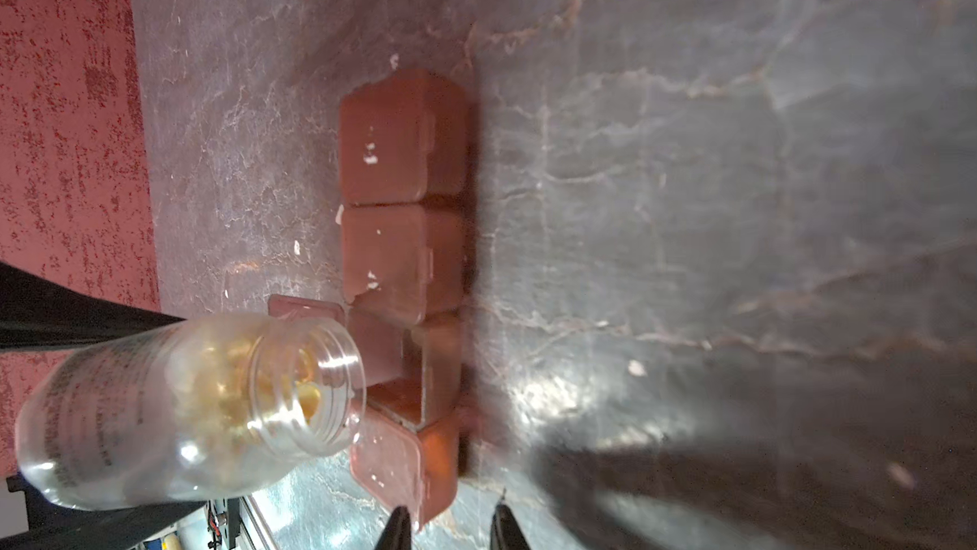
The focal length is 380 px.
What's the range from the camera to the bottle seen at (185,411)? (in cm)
Approximately 9.5 centimeters.
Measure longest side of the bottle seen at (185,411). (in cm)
Approximately 9.4 centimeters.
